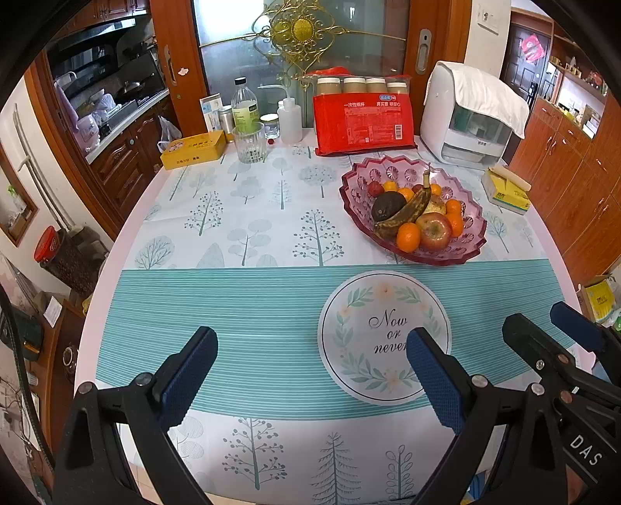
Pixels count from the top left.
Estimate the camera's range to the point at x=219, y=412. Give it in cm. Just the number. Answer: 25.8
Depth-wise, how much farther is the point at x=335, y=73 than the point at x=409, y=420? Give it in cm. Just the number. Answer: 20.4
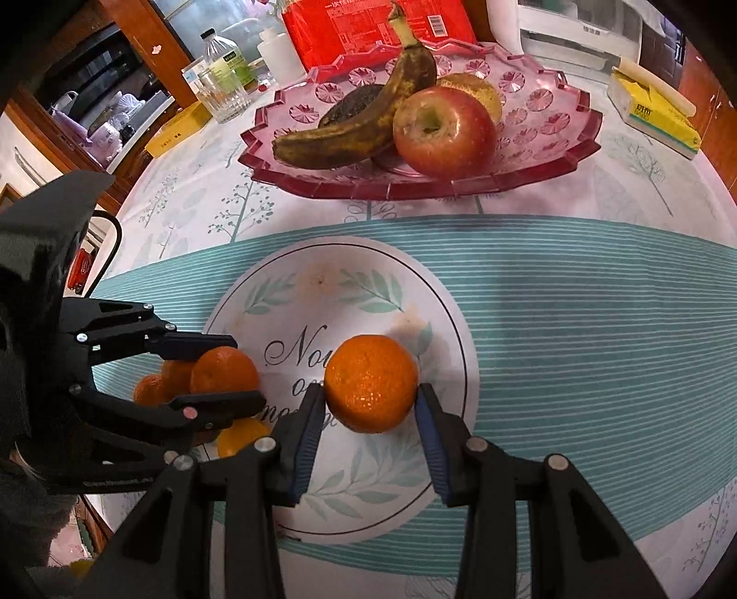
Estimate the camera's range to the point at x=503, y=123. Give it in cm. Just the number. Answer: 18.7
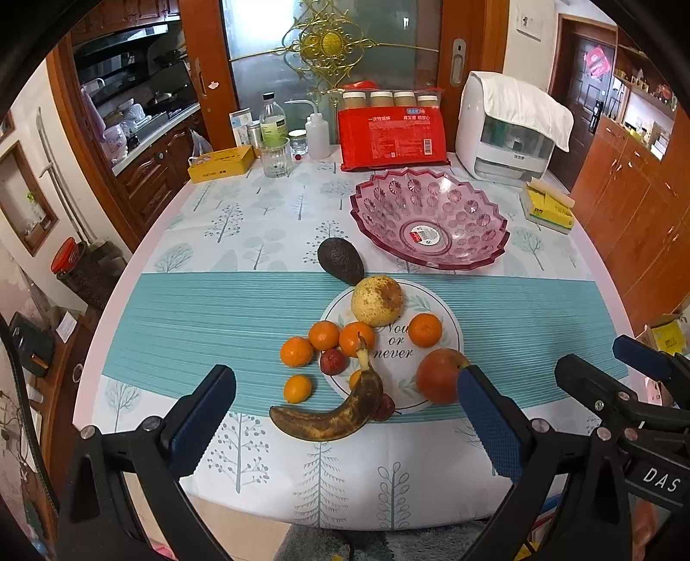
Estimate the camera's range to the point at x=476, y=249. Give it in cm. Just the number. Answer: 40.7
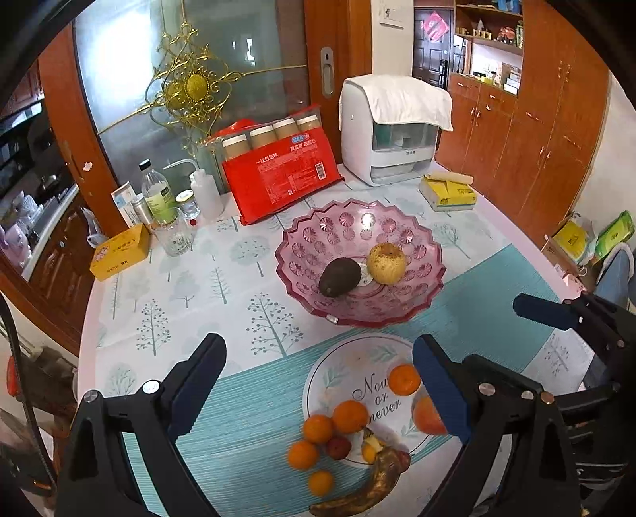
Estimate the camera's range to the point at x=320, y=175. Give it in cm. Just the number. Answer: 58.4
